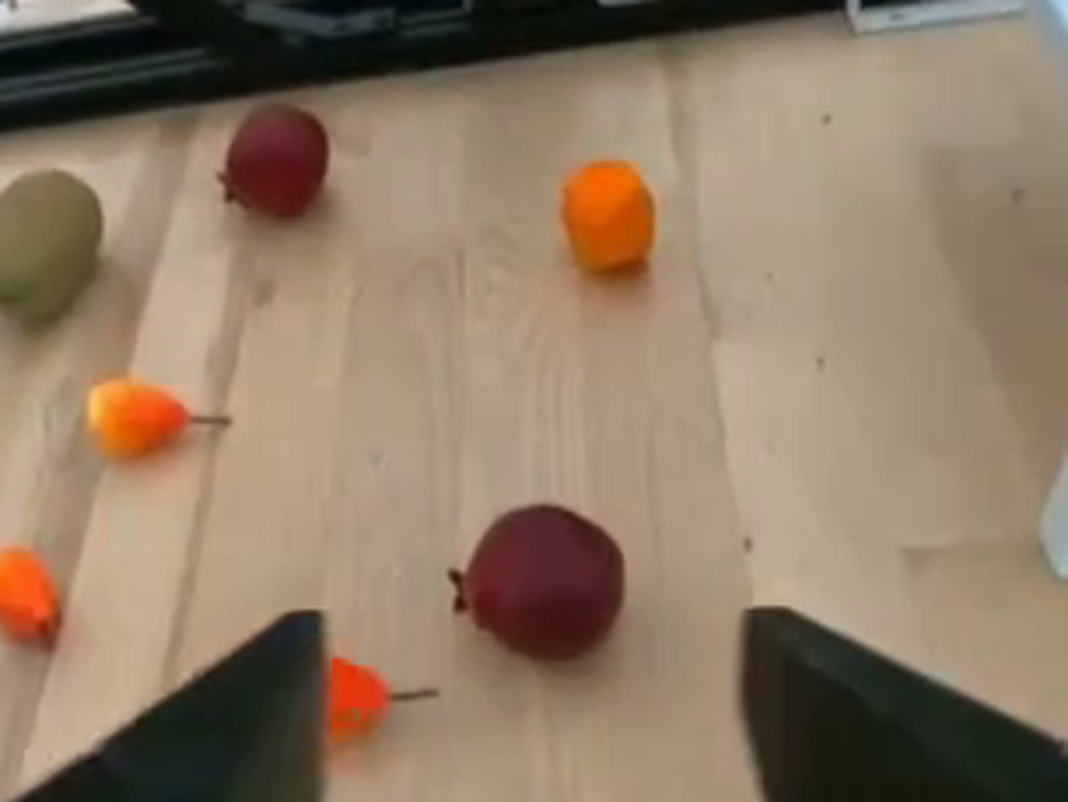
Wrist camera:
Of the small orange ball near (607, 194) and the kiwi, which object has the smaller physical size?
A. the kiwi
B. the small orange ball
B
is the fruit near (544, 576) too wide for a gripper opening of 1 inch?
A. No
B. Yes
B
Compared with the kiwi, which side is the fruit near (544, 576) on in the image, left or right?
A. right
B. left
A
